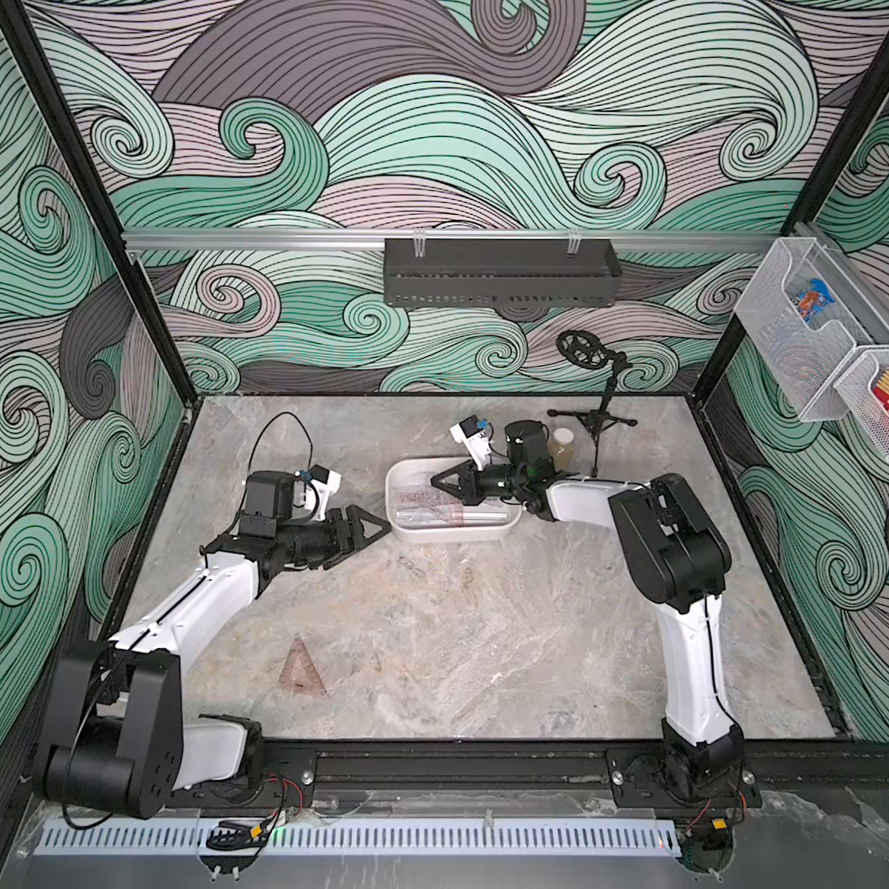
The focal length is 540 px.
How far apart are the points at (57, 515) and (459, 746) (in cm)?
70.0
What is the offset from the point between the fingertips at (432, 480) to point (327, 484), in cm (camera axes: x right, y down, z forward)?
-16.4, -0.8, -17.1
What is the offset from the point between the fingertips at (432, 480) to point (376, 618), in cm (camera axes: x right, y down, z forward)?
-9.5, 22.5, -8.6
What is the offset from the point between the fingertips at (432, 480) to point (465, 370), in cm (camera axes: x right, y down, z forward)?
8.1, -23.3, 23.7
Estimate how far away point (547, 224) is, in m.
0.971
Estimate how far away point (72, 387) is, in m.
0.874
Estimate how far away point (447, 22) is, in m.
0.745
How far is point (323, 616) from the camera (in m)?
0.905
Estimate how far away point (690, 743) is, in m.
0.641
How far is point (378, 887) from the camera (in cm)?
67.4
